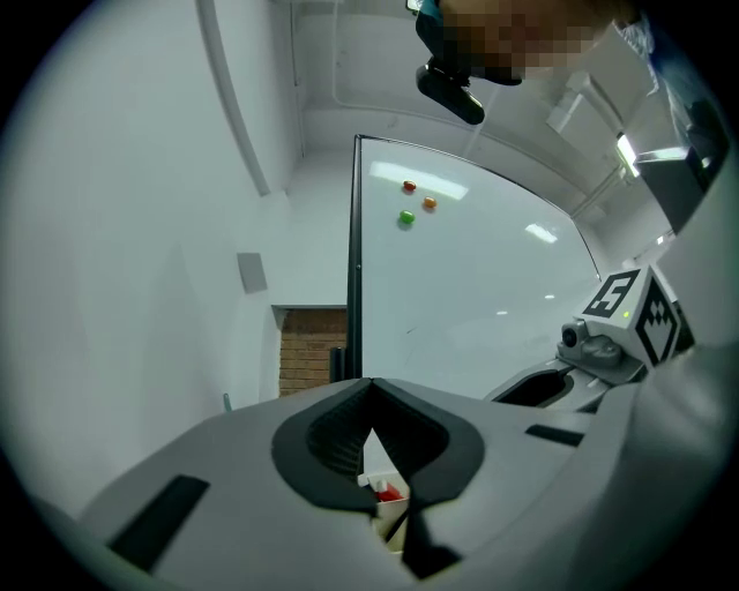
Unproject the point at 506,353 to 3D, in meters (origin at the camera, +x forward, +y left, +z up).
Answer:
(0.242, -0.228, -0.098)

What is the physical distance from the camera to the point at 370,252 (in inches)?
10.41

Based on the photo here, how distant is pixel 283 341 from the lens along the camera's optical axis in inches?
39.05

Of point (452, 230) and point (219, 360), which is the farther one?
point (219, 360)

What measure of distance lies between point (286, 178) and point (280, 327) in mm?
1173

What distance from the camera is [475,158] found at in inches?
59.76

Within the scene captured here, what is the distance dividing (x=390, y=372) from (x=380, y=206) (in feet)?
0.921

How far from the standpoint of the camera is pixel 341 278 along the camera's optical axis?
1.041 metres

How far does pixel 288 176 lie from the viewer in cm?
119.4

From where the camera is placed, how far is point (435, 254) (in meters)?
0.284

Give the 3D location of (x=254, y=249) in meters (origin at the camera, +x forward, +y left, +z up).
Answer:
(0.825, 0.624, 0.246)

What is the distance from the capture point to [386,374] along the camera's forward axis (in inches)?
8.15

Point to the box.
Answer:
(375,478)

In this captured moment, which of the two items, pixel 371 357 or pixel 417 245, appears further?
pixel 417 245

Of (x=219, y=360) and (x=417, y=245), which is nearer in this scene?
(x=417, y=245)

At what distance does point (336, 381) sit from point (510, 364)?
0.281 metres

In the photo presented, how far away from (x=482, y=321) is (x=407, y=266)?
0.153 m

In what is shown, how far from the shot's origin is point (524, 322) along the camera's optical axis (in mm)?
269
